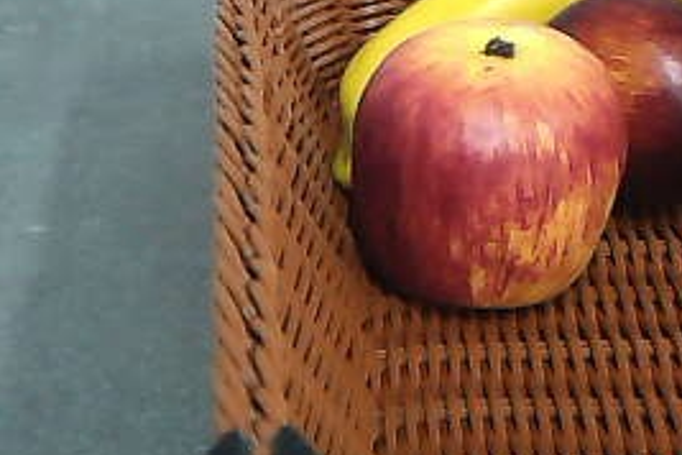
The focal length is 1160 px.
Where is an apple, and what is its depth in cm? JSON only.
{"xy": [489, 139], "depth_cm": 27.5}
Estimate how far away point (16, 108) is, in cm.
43.9
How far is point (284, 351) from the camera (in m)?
0.228
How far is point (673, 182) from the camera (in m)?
0.333
